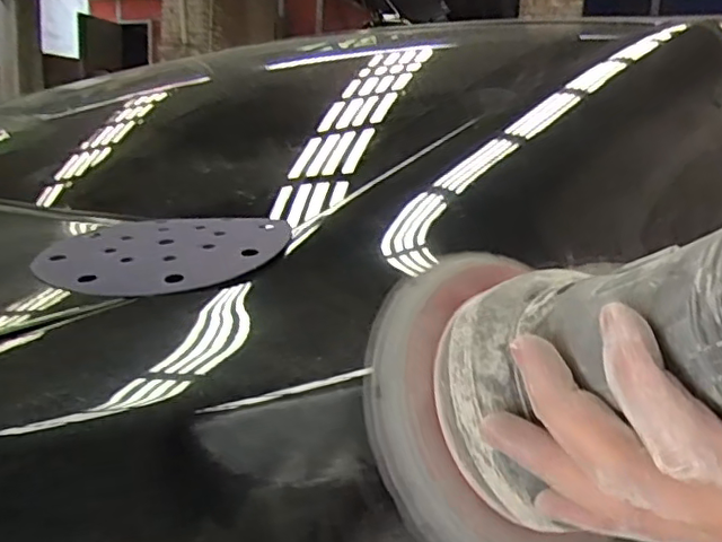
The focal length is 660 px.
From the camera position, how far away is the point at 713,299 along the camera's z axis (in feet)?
0.53

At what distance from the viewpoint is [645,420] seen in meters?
0.18

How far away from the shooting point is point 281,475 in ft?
0.81

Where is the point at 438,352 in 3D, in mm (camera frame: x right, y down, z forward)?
(32, 34, 274)

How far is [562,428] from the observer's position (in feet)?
0.68

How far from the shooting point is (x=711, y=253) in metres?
0.17

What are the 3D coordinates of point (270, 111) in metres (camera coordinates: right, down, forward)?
(-0.089, -0.156, 0.641)

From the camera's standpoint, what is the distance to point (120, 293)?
330mm

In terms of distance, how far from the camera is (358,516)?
0.25 metres

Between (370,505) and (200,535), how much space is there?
2.62 inches

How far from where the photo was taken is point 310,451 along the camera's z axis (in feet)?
0.84

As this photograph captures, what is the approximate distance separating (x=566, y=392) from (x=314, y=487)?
0.333ft

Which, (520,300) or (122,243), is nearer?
(520,300)

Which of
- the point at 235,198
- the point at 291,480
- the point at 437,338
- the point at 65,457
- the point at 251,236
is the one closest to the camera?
the point at 65,457

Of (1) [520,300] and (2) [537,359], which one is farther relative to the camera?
(1) [520,300]

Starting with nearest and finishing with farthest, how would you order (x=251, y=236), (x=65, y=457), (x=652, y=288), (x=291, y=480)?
(x=652, y=288) → (x=65, y=457) → (x=291, y=480) → (x=251, y=236)

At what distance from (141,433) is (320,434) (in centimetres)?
6.8

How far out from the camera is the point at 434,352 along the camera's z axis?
0.27 m

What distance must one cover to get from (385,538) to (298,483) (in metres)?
0.04

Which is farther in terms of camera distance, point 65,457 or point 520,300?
point 520,300

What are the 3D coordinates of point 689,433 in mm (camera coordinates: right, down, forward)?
(87, 43, 174)

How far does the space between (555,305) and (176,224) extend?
280mm

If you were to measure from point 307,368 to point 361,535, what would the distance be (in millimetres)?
73
